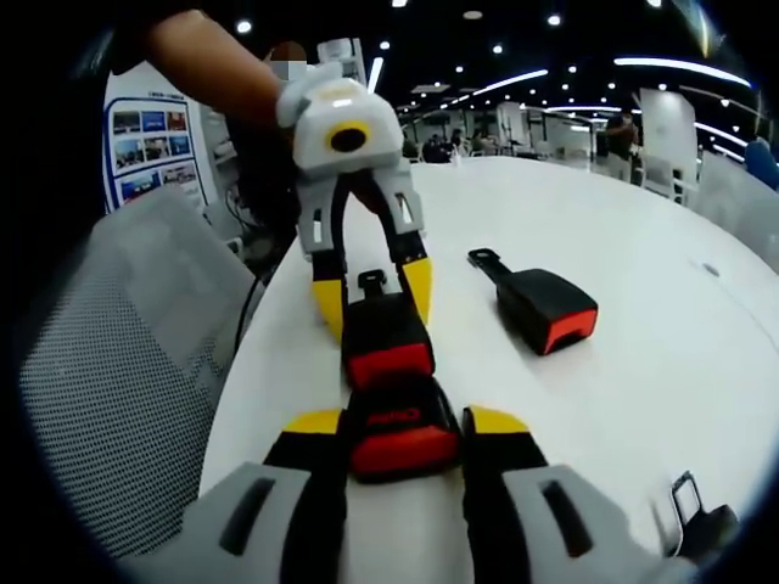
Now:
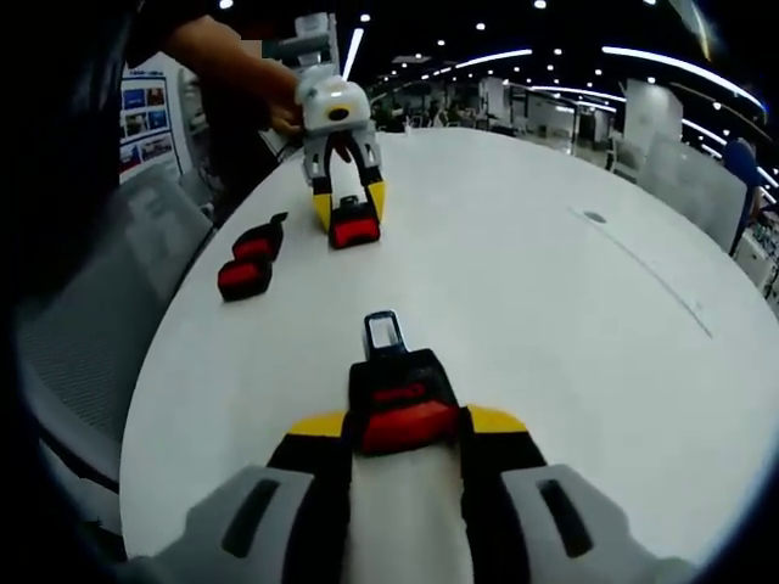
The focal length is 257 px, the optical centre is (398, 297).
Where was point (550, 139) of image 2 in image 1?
[569, 160]
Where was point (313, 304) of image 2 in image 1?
hidden
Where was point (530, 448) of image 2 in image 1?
on the gripper
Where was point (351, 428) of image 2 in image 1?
on the gripper
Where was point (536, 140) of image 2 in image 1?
[558, 163]
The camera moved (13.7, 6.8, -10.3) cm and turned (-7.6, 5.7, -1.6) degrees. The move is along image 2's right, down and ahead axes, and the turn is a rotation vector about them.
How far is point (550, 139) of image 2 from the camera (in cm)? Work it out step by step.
Match in image 1: (569, 160)
Lens distortion: too large to triangulate
Depth ≈ 407.7 cm
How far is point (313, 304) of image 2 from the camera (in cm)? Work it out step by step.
Match in image 1: hidden, so can't triangulate
Depth ≈ 19.9 cm
